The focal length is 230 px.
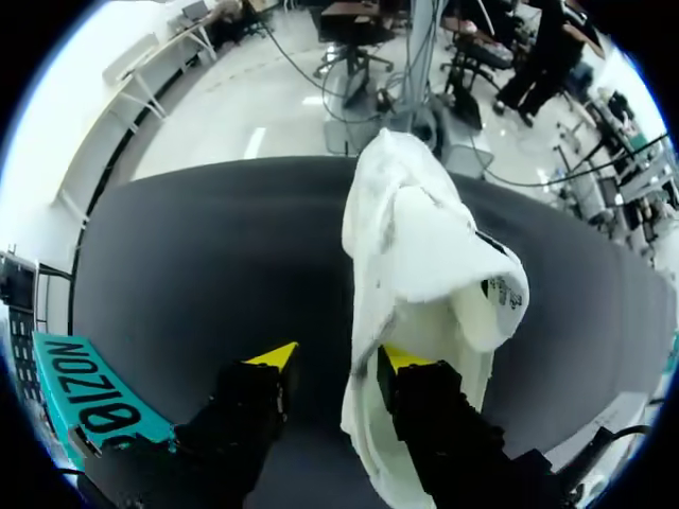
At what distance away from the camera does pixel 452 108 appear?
805mm

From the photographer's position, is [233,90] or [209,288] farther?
[233,90]

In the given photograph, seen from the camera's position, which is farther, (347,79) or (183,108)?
(183,108)

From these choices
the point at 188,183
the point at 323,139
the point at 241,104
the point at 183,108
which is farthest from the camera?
the point at 183,108

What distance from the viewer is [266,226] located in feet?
0.726

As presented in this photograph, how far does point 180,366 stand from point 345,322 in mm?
200

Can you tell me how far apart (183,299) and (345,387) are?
19.9cm

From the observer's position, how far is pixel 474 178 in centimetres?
21.6

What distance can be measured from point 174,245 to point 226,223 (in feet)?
0.277

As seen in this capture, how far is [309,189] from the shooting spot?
0.229 m

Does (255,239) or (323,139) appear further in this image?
(323,139)

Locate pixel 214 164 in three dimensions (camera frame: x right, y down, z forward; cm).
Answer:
(-17.2, -13.1, 25.3)

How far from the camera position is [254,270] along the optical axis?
210mm

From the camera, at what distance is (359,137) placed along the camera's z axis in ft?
2.790

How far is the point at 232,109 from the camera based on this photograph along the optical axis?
137.2 centimetres

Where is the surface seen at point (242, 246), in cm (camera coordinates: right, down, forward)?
(-10.2, -1.4, 21.8)

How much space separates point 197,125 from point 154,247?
73.83 inches

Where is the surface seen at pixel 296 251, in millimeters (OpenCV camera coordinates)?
(-42, -8, 212)

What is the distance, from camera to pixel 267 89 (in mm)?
1412

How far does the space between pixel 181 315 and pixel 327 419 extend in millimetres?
191

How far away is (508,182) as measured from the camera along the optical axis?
1.058 metres

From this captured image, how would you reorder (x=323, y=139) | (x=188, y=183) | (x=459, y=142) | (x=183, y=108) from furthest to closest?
(x=183, y=108)
(x=323, y=139)
(x=459, y=142)
(x=188, y=183)

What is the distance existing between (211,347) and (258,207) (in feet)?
0.520
